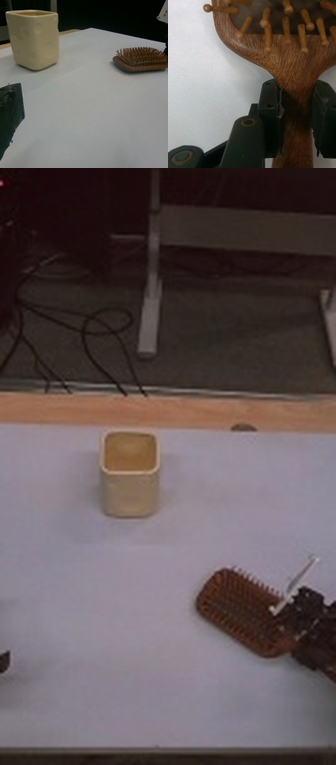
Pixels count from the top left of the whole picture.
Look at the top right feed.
what is distance of the brush seen at column 300, row 63 to the camera
I need it in centimeters. Answer: 7.5
depth from camera for the point at column 190, row 94
I need it in centimeters. Answer: 11.2
The point at column 296, row 129 or the point at column 172, row 136, which one's closer? Answer: point at column 296, row 129
